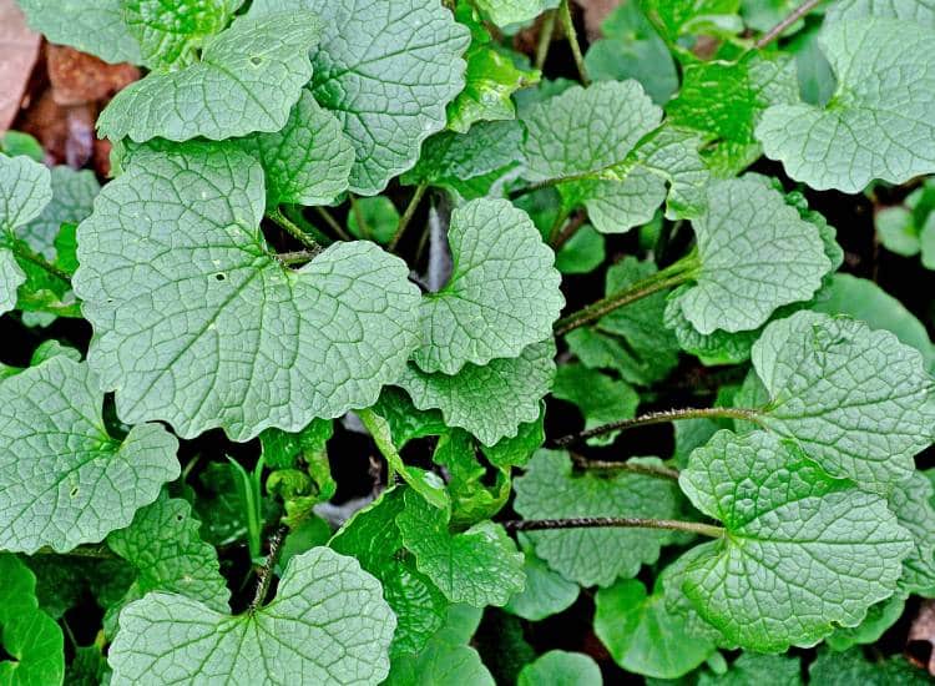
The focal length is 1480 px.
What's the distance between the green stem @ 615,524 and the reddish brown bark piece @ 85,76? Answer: Looks like 0.186 metres.
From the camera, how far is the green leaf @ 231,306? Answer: 0.264 metres or so.
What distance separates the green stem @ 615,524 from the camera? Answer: 0.311 metres, roughly.
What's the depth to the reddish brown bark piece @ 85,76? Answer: 0.388 metres from the camera.
